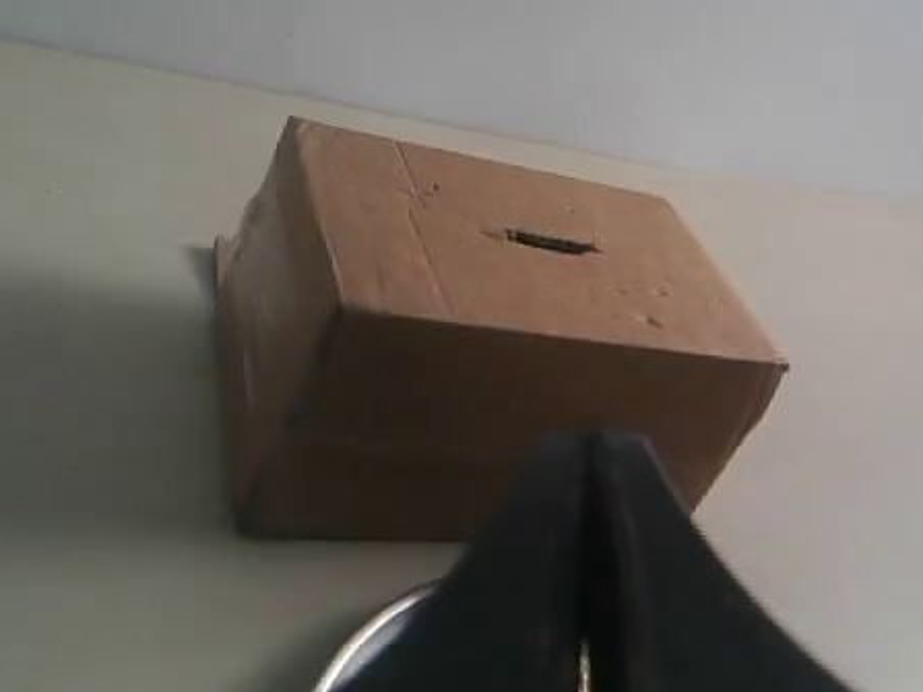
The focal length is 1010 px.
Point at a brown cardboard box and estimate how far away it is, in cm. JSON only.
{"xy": [432, 310], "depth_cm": 34.1}
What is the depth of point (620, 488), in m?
0.10
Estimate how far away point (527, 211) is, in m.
0.44
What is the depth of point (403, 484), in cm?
37.5
